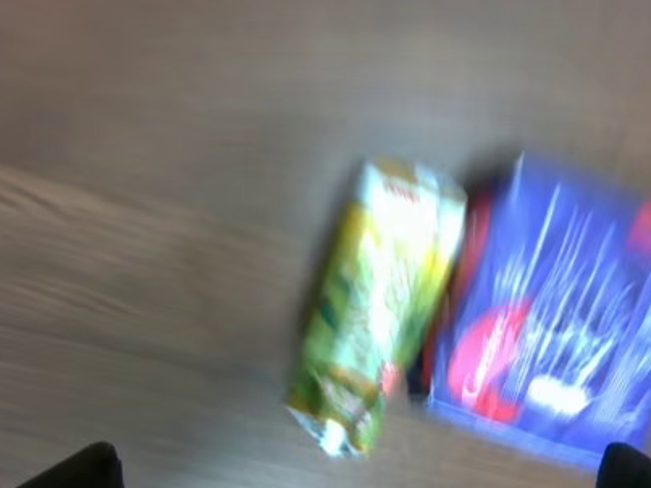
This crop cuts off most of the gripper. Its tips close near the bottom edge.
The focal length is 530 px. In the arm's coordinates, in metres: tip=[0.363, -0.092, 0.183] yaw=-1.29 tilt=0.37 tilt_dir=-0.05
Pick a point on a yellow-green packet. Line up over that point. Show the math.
Yellow-green packet: at (399, 236)
Where the gripper would land: (304, 315)
Error right in the image ~ 0.041 m
Error up in the image ~ 0.042 m
Image right, in the arm's axes = (cos(yaw), sin(yaw)) = (cos(-1.29), sin(-1.29)) = (0.277, -0.961)
Image up, in the arm's axes = (-sin(yaw), cos(yaw)) = (0.961, 0.277)
Move = error right * image right + error up * image up = 0.041 * (0.277, -0.961) + 0.042 * (0.961, 0.277) = (0.052, -0.028) m
New position = tip + move = (0.363, -0.092) + (0.052, -0.028) = (0.415, -0.120) m
Distance to move = sqrt(0.052**2 + (-0.028)**2) = 0.059 m
Lined up already (within 0.02 m)? 0.059 >= 0.02, so no
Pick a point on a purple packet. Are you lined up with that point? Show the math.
Purple packet: at (561, 341)
Where the gripper would land: (304, 315)
Error right in the image ~ 0.112 m
Error up in the image ~ -0.003 m
Image right, in the arm's axes = (cos(yaw), sin(yaw)) = (cos(-1.29), sin(-1.29)) = (0.277, -0.961)
Image up, in the arm's axes = (-sin(yaw), cos(yaw)) = (0.961, 0.277)
Move = error right * image right + error up * image up = 0.112 * (0.277, -0.961) + (-0.003) * (0.961, 0.277) = (0.028, -0.108) m
New position = tip + move = (0.363, -0.092) + (0.028, -0.108) = (0.391, -0.200) m
Distance to move = sqrt(0.028**2 + (-0.108)**2) = 0.112 m
Lined up (within 0.02 m)? 0.112 >= 0.02, so no
